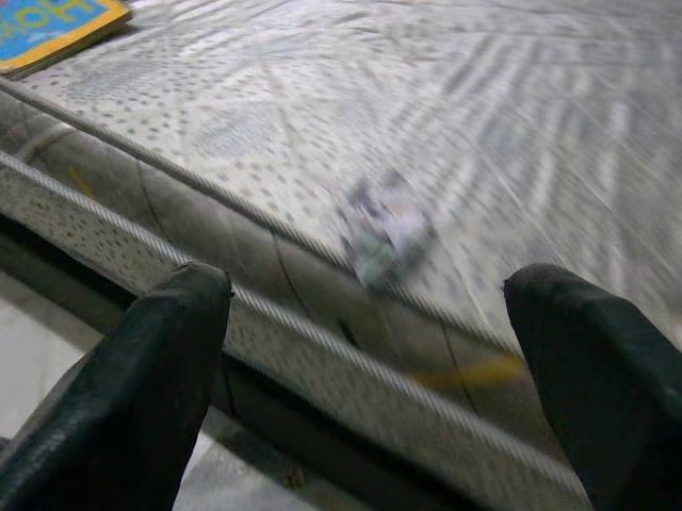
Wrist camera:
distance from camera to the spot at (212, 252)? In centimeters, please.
I'd estimate 36.6 cm.

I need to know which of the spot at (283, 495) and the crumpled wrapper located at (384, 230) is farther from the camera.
The spot at (283, 495) is more distant.

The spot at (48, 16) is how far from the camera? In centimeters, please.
It's 48.2 cm away.

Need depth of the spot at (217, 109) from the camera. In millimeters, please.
Roughly 438 mm.

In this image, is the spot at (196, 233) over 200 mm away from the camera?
yes

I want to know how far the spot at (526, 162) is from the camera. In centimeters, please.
That's 44.9 cm.

